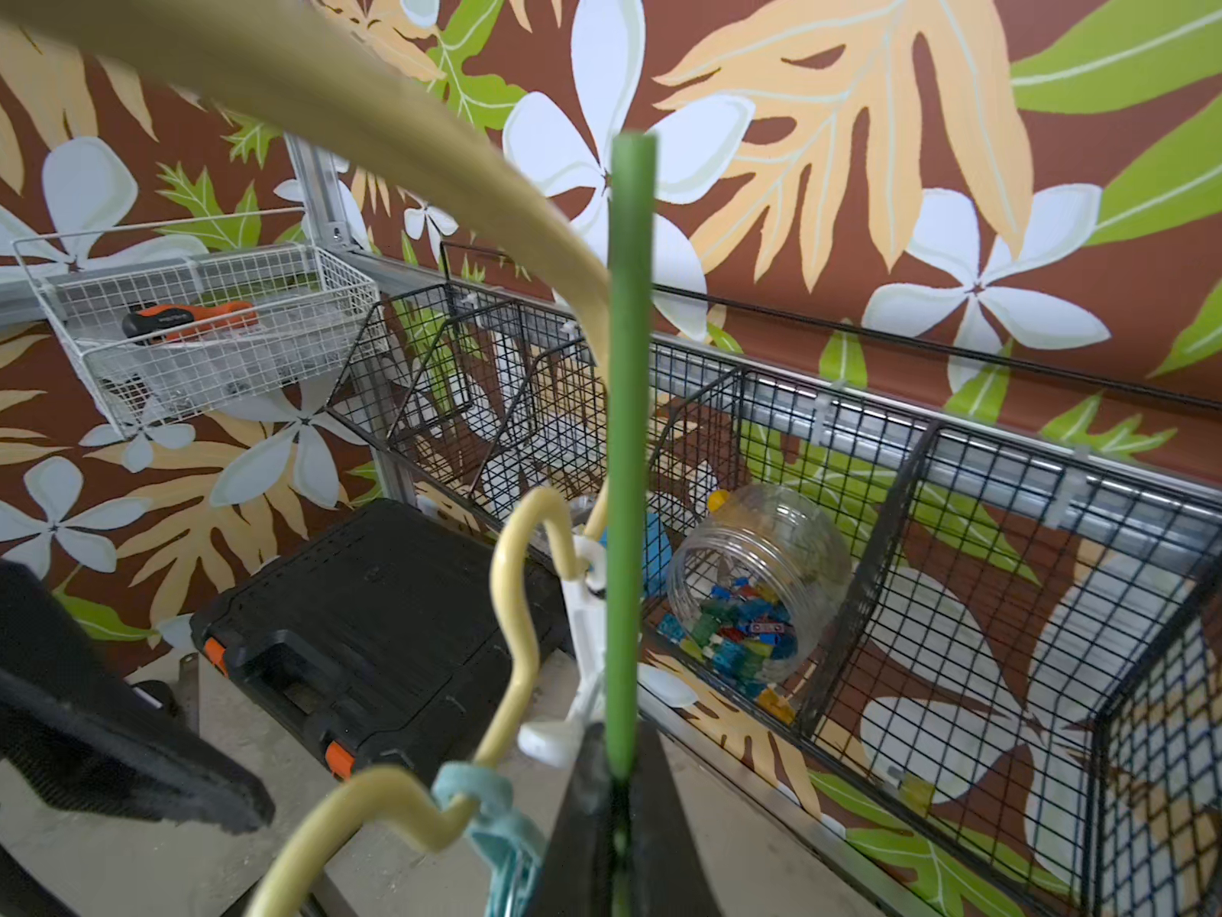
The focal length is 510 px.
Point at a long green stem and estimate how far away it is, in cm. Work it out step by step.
Location: (626, 539)
Edge pixels: (617, 782), (634, 134)
Apparent span = sqrt((634 - 617)**2 + (782 - 134)**2) = 648 px
Actual span ~ 8.0 cm
Depth = focal length * actual span / apparent span = 510 * 8.0 / 648 = 6.3 cm
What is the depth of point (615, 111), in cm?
34.8
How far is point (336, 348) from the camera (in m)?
0.576
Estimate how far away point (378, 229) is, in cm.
62.0
